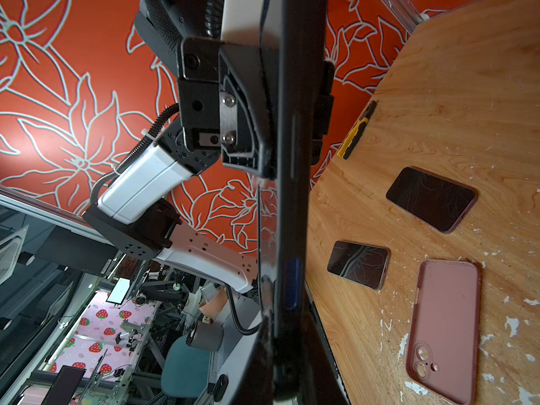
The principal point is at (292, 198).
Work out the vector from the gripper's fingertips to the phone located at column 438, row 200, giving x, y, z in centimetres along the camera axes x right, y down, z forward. (24.2, -4.4, 27.0)
